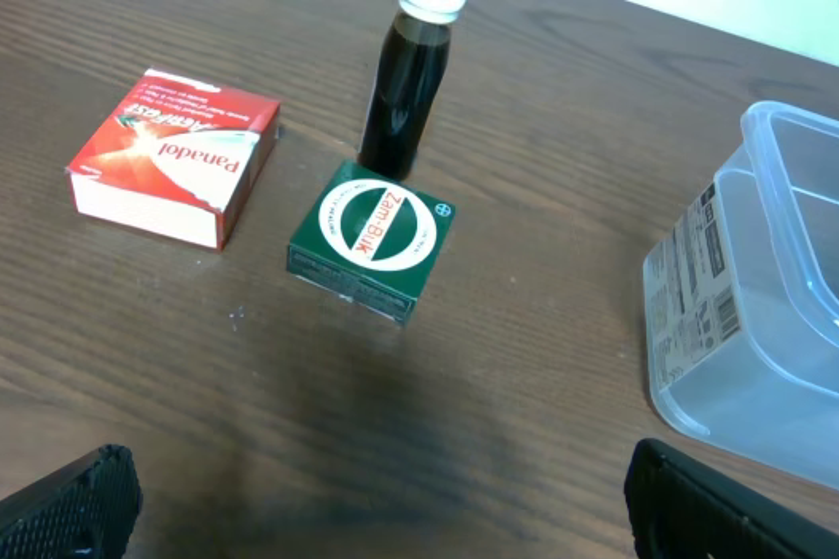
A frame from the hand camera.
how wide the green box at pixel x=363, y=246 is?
~6.2 centimetres
